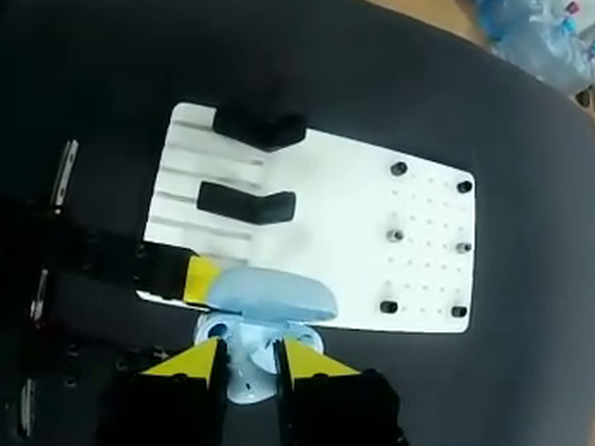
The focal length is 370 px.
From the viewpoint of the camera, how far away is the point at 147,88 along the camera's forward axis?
273mm

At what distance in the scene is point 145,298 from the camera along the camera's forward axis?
0.247 metres

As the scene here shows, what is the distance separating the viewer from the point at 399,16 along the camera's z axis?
368 mm

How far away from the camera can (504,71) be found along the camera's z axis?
406 mm

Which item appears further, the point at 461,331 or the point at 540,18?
the point at 540,18

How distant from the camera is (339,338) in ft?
0.931

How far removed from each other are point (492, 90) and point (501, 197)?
0.140 meters

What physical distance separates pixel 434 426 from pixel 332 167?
265 millimetres

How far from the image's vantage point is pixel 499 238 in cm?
35.0

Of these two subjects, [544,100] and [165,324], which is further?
[544,100]

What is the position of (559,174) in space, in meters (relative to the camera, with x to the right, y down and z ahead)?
(0.366, -0.062, 0.406)

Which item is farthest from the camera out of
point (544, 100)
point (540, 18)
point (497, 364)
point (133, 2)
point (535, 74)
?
point (535, 74)

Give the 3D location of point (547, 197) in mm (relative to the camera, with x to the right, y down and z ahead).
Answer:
(324, -30, 388)

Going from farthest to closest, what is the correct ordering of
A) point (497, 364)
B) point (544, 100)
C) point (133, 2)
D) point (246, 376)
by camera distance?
point (544, 100) > point (497, 364) > point (133, 2) > point (246, 376)

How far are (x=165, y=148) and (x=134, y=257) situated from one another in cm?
15.7

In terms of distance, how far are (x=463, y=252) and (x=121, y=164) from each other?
0.310 metres

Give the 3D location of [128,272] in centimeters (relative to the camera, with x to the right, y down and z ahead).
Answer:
(-6.4, 1.9, 12.7)

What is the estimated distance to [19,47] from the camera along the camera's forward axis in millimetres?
242

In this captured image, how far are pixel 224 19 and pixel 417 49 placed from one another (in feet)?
0.701

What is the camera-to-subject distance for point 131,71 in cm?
27.1

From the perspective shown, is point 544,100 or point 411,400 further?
point 544,100

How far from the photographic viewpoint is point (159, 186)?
0.257 m

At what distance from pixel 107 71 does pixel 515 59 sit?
172.1 centimetres
